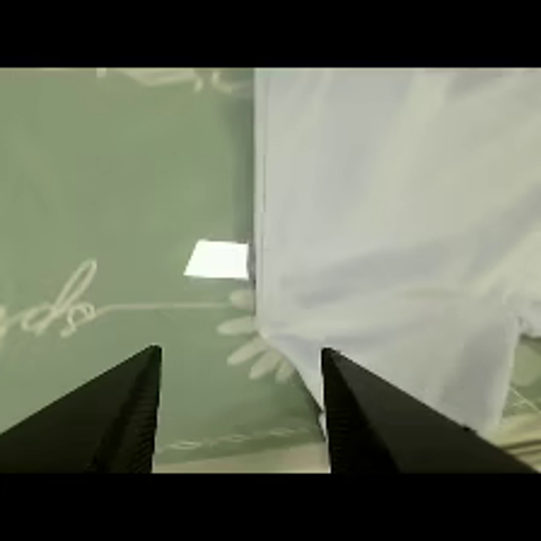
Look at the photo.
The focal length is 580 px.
Prompt: For this image, determine the depth of the spot at (x=208, y=266).
Response: 0.270 m

Prompt: If I'm looking through this camera, how far away is the spot at (x=324, y=230)?
Response: 0.287 m

Prompt: Measured from the camera, is the spot at (x=448, y=274) farther than the spot at (x=416, y=95)?
Response: yes

Prompt: What's the depth to the spot at (x=426, y=312)?
Response: 0.365 m

Prompt: What's the distance from my viewpoint to the spot at (x=143, y=206)?
Response: 0.237 m

Prompt: Compute the norm of the vector from the spot at (x=416, y=95) to the spot at (x=324, y=230).
Response: 0.075 m

